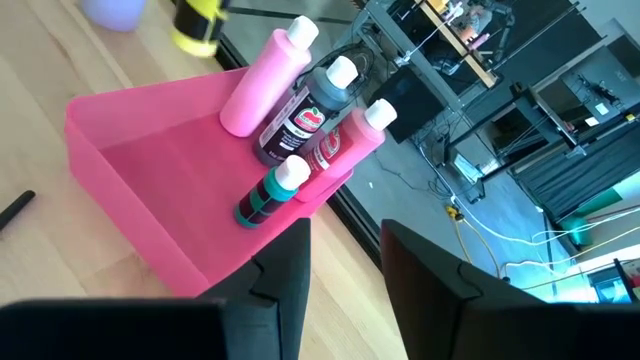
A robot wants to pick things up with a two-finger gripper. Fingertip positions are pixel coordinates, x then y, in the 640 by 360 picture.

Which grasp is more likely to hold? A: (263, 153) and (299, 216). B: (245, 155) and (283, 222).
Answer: A

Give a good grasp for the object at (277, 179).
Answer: [[260, 163], [300, 204]]

